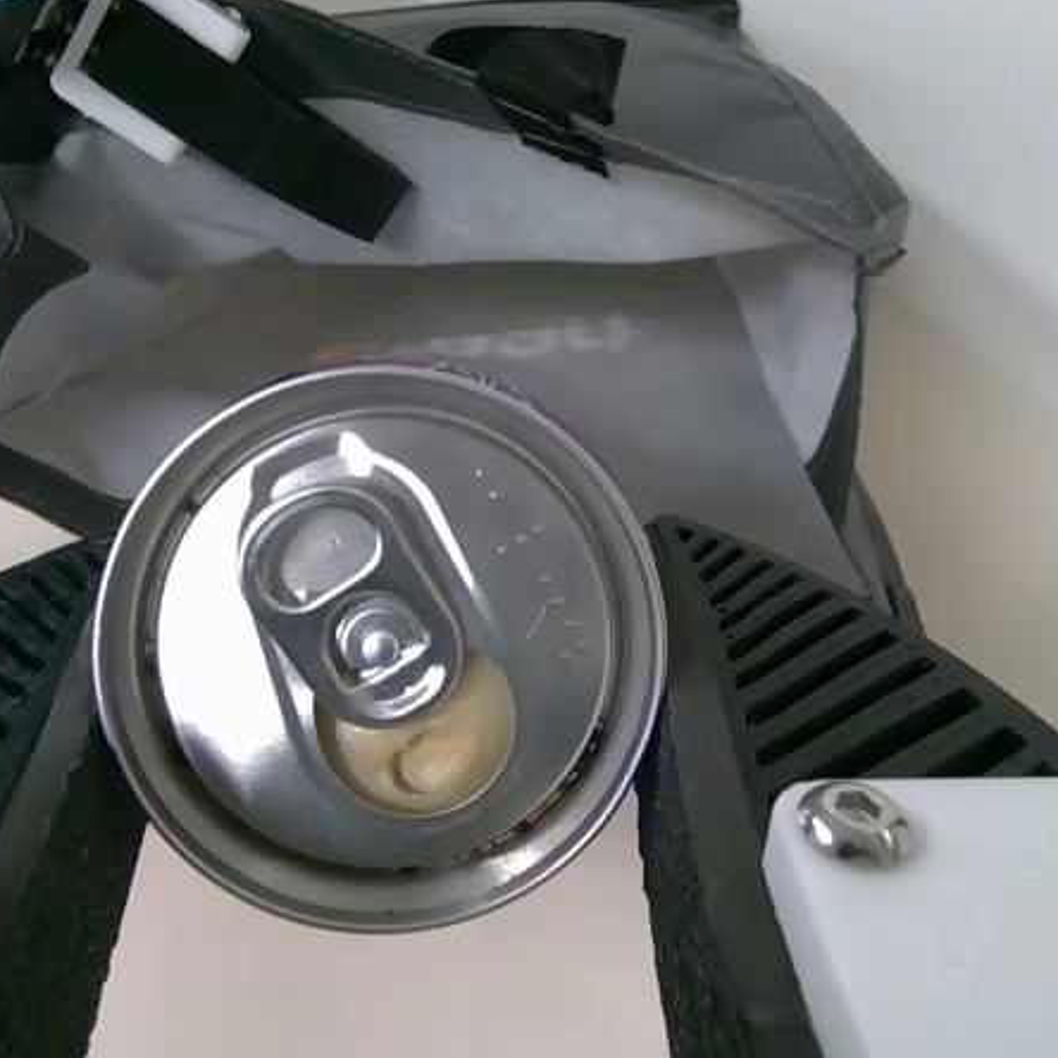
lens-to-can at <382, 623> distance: 86 mm.
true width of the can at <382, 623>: 55 mm.
